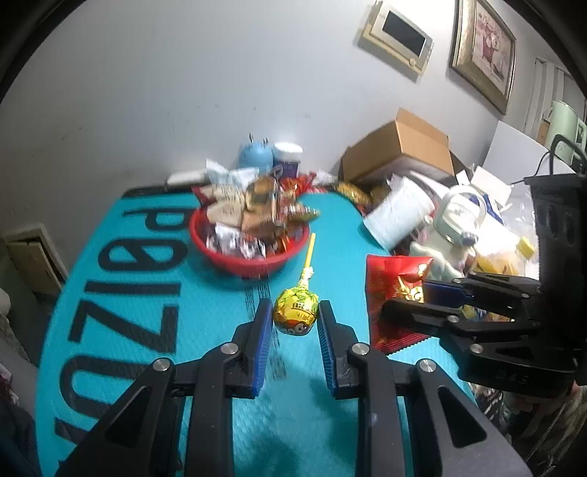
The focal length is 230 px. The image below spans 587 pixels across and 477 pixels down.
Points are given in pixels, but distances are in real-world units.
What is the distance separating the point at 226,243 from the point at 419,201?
1.082 ft

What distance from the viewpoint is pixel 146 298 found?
257 mm

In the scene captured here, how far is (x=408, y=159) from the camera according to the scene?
0.423m

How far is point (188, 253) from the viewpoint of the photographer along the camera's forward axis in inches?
13.25

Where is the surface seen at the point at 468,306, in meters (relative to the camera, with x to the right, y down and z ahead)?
(0.256, 0.085, 0.244)

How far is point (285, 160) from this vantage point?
517 millimetres

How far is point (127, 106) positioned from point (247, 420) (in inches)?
25.55

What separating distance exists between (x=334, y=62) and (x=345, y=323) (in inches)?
23.11

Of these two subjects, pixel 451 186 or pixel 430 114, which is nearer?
pixel 451 186

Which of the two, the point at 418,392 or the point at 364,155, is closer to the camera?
the point at 418,392

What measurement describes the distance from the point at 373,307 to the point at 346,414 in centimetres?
14.8

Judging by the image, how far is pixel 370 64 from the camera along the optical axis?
431mm

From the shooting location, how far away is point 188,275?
0.304 metres

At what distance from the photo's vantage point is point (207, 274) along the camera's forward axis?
0.312 m

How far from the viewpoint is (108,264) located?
0.278 meters

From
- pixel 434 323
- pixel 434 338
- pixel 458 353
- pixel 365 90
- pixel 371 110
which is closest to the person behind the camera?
pixel 458 353

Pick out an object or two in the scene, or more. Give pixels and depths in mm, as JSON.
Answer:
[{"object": "cardboard box", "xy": [404, 146], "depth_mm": 404}, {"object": "red basket", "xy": [235, 260], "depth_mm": 263}, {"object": "turquoise mat", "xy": [147, 294], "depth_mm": 263}, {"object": "white-lidded jar", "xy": [288, 157], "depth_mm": 515}, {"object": "lollipop", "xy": [295, 316], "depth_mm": 109}]

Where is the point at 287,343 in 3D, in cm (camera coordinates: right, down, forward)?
(-0.5, 11.4, 25.3)
